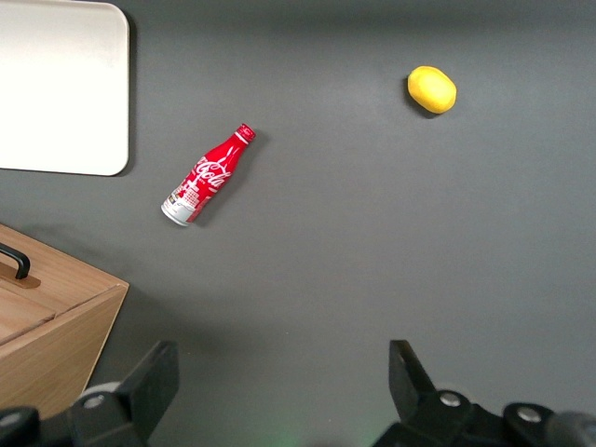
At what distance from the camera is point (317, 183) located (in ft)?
1.950

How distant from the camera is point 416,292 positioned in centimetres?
61.1

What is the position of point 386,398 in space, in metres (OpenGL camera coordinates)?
(0.149, -0.309, -0.632)

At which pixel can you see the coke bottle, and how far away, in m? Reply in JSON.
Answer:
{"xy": [207, 177], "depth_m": 0.540}

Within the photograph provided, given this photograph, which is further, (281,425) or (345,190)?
(281,425)

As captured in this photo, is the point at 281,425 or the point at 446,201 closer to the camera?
the point at 446,201

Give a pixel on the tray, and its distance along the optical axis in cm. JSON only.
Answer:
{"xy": [56, 84], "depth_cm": 58.0}

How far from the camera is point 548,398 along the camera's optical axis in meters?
0.630

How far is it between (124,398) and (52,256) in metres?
0.586

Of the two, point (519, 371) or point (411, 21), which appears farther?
point (519, 371)

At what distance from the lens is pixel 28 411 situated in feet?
0.308

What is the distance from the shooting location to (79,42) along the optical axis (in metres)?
0.573

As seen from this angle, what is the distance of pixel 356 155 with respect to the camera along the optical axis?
0.588 meters

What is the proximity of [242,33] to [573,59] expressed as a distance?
0.527m

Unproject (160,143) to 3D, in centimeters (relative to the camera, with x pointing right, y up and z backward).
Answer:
(-23.4, 13.3, -59.1)

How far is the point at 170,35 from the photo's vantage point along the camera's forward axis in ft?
1.878

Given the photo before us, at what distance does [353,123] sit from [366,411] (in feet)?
1.644

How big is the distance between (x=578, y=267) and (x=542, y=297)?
7.8cm

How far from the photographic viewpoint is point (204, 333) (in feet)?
2.045
